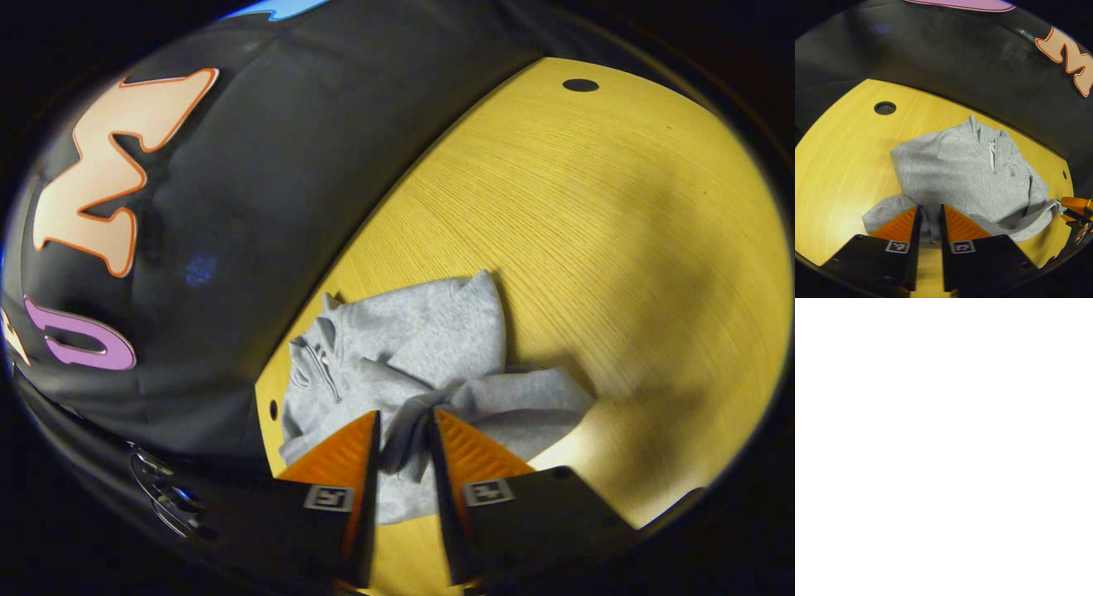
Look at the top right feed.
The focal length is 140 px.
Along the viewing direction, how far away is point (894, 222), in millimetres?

Depth: 96 mm.

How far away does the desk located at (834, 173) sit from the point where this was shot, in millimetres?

It's 163 mm away.

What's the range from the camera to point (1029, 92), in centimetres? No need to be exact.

I'd say 32 cm.

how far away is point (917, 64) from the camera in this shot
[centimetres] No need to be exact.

30 cm.

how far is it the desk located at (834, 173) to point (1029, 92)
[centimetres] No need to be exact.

Around 54 cm.

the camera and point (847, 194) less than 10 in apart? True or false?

True

